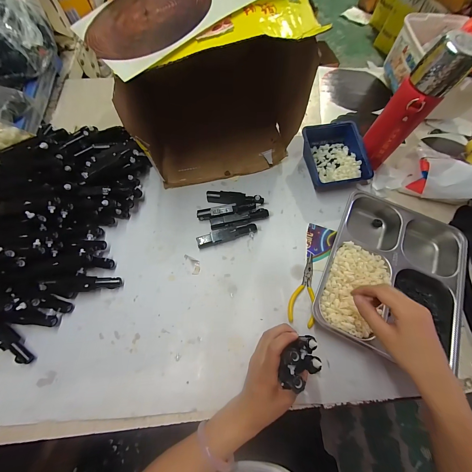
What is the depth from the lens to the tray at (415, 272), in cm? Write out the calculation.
Edge pixels: (327, 259), (463, 304)
Physical size parallel to the image plane ≈ 25.4 cm
Apparent size = √((463 − 327)² + (304 − 259)²) = 143 px
Focal length ≈ 220 px
Depth = focal length × physical size / apparent size = 220 × 25.4 / 143 = 39.1 cm
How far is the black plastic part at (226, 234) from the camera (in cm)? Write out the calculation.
Edge pixels: (197, 242), (256, 226)
Physical size parallel to the image plane ≈ 12.3 cm
Apparent size = √((256 − 197)² + (242 − 226)²) = 61 px
Depth = focal length × physical size / apparent size = 220 × 12.3 / 61 = 44.4 cm
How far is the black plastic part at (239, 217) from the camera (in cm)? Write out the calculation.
Edge pixels: (210, 225), (268, 212)
Physical size parallel to the image plane ≈ 12.1 cm
Apparent size = √((268 − 210)² + (225 − 212)²) = 59 px
Depth = focal length × physical size / apparent size = 220 × 12.1 / 59 = 45.1 cm
